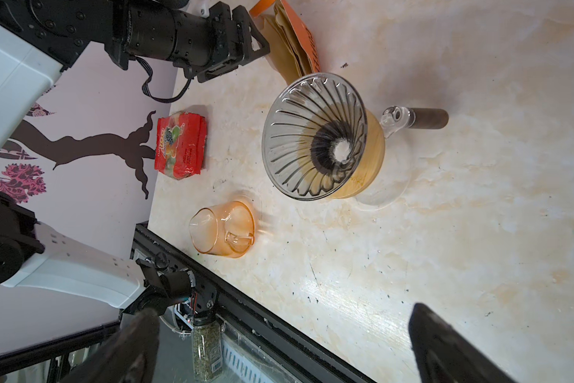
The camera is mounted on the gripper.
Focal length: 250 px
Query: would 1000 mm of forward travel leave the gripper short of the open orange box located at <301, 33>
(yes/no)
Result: No
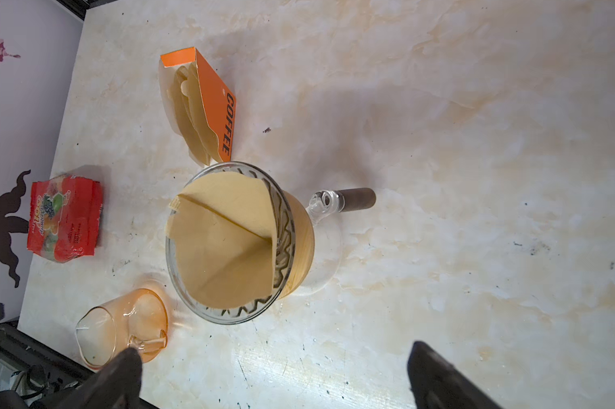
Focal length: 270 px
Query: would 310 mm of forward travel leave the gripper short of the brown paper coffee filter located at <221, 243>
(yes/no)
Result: No
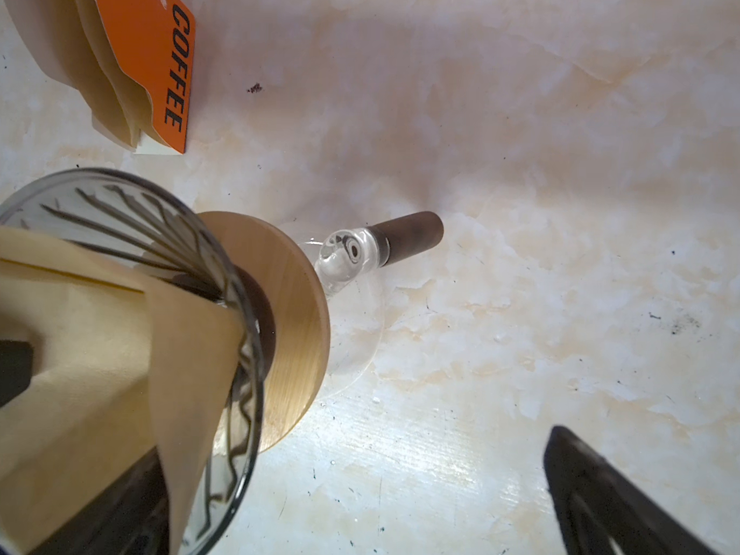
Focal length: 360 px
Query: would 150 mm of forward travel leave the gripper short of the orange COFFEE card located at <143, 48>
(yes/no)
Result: Yes
